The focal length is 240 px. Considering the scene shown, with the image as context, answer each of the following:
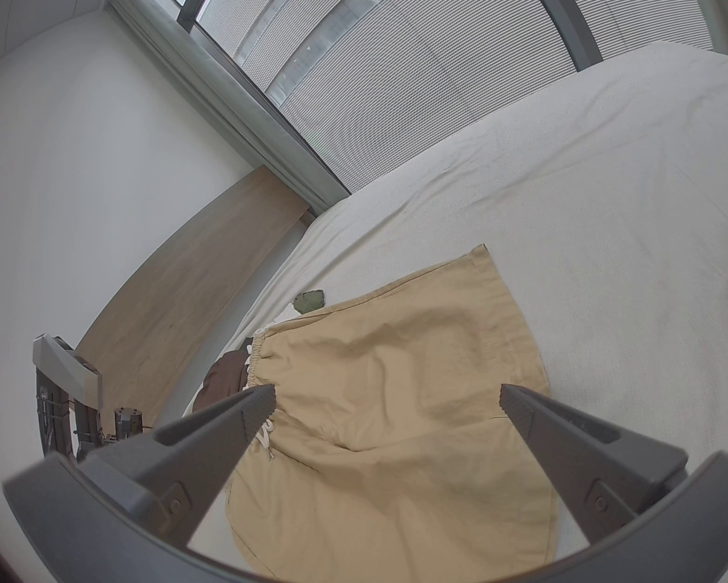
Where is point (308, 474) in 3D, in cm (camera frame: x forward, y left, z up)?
(26.4, 7.2, -22.9)

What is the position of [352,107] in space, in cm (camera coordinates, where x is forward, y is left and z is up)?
(99.2, 7.3, 89.6)

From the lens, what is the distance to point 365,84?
890 millimetres

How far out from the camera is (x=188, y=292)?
2.951 feet

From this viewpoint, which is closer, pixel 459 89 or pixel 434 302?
pixel 434 302

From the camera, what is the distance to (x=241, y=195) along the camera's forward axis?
114.8 cm

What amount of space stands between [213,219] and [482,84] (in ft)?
4.463

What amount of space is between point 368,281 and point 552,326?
1.122 feet

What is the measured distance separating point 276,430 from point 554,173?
58.3 centimetres

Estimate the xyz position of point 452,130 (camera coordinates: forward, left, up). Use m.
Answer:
(0.914, -0.394, 0.733)

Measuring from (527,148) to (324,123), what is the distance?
1.086 m

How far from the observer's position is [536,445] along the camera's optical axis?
6.4 centimetres

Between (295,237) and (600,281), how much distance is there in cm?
138.9

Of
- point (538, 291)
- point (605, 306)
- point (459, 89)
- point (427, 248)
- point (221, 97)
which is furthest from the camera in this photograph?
point (221, 97)

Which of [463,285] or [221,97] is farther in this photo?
[221,97]

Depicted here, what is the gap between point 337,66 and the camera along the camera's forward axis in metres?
0.854

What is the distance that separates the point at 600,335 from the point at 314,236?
1098mm

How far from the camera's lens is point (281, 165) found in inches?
47.98

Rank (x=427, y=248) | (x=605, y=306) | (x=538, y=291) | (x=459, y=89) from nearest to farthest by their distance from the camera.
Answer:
(x=605, y=306)
(x=538, y=291)
(x=427, y=248)
(x=459, y=89)

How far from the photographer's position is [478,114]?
816mm

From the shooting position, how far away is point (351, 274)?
55.5cm

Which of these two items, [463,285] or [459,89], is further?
[459,89]

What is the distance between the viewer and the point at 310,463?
0.817 ft
